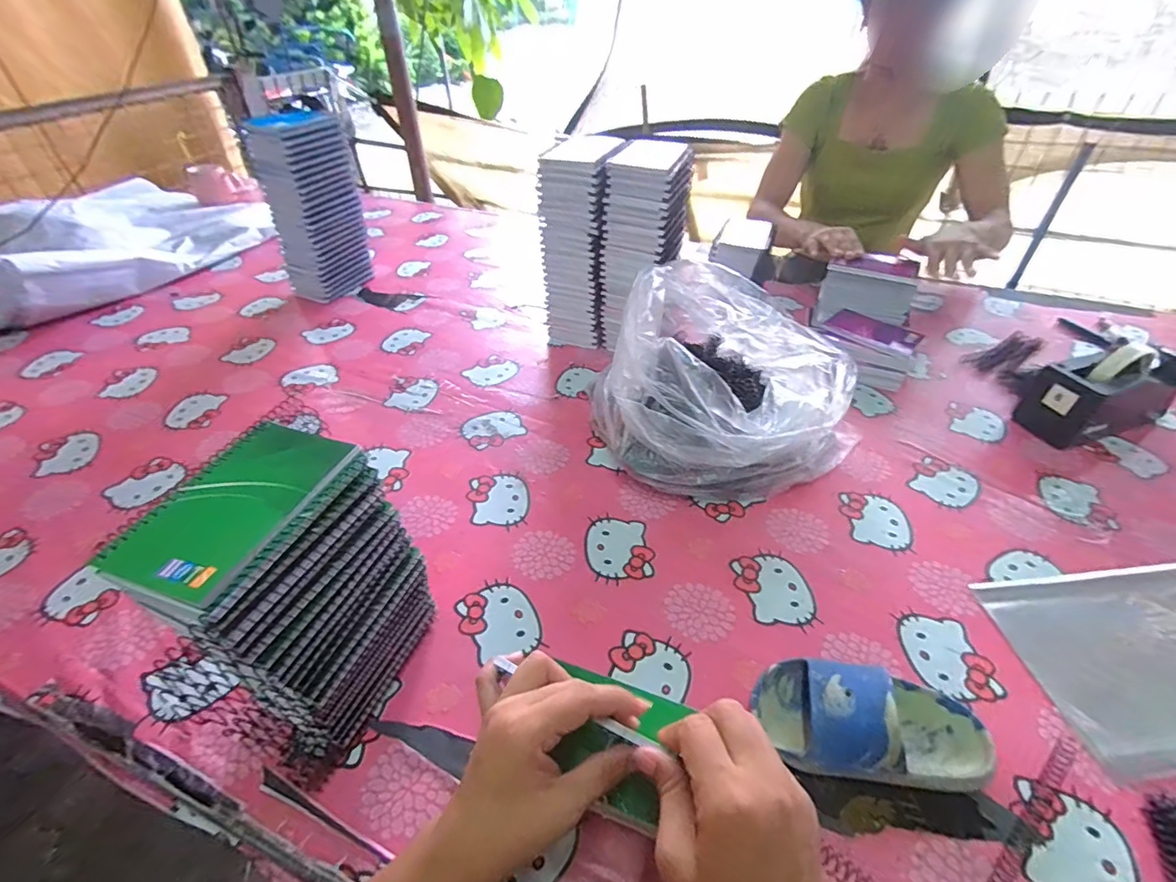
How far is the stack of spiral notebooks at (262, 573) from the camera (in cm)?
38.9
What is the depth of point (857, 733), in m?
0.375
